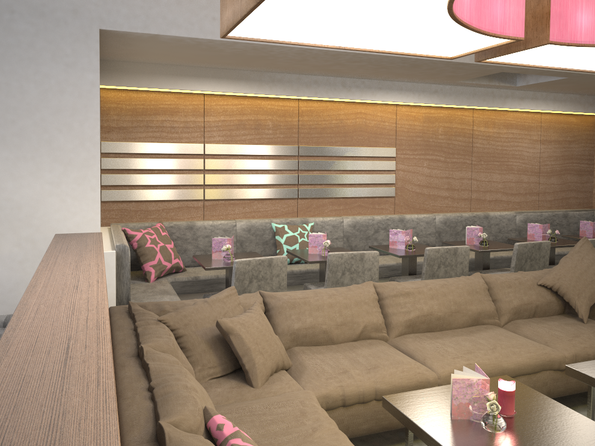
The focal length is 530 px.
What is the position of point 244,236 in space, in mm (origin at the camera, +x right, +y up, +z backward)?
(-473, -119, -4780)

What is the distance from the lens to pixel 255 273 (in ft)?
11.4

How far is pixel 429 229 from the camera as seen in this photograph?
5474mm

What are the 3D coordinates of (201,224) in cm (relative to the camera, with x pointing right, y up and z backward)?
(-83, -1, -464)

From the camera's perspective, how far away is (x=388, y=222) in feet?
17.4

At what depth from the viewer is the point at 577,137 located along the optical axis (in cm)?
629

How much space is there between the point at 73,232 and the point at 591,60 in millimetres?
3012

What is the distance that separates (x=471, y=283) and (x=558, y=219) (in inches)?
131

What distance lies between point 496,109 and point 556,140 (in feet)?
3.11

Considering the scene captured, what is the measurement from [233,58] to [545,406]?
310 cm

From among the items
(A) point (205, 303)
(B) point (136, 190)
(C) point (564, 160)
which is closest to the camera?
(A) point (205, 303)

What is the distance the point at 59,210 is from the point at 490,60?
8.42 feet

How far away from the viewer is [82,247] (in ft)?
7.64

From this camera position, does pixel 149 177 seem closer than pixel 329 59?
No

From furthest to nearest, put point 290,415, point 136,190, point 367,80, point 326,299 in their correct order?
point 367,80 > point 136,190 > point 326,299 > point 290,415

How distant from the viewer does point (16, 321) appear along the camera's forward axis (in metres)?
1.28

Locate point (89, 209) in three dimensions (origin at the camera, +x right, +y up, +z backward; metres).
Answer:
(-1.27, 0.08, -3.26)

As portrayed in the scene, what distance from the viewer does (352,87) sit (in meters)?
4.98

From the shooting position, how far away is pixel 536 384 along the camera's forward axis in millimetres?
2857

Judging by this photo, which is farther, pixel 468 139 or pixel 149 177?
pixel 468 139

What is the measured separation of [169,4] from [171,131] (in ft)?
4.89

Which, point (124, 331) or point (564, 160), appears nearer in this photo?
point (124, 331)

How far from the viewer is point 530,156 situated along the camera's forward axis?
19.9 ft
